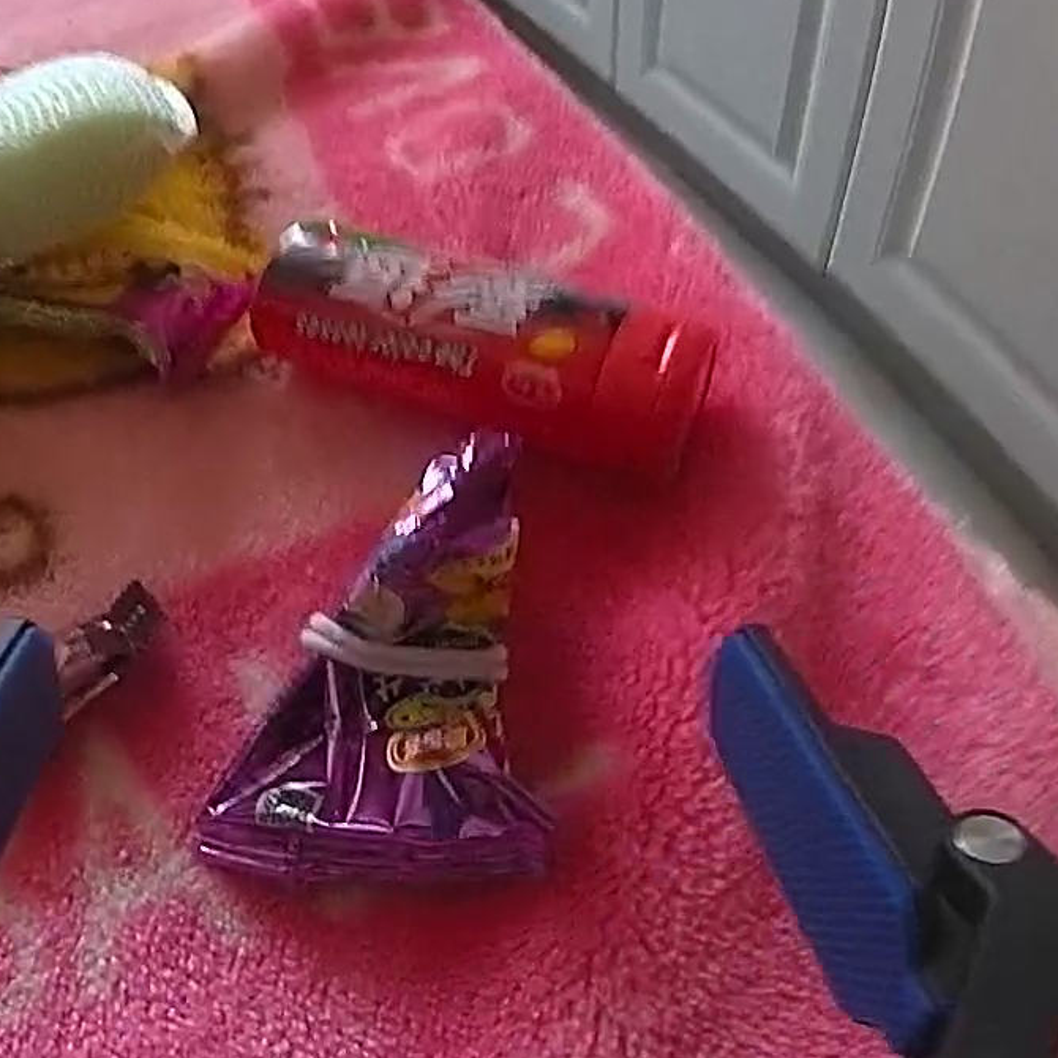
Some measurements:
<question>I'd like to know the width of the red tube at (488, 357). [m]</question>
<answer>0.031 m.</answer>
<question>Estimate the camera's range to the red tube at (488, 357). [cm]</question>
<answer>17.5 cm.</answer>
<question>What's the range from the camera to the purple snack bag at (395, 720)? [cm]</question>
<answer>13.9 cm.</answer>
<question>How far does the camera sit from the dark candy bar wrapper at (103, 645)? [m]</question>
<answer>0.155 m.</answer>
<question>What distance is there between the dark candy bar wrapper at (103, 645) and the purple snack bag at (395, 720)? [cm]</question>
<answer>5.2 cm.</answer>
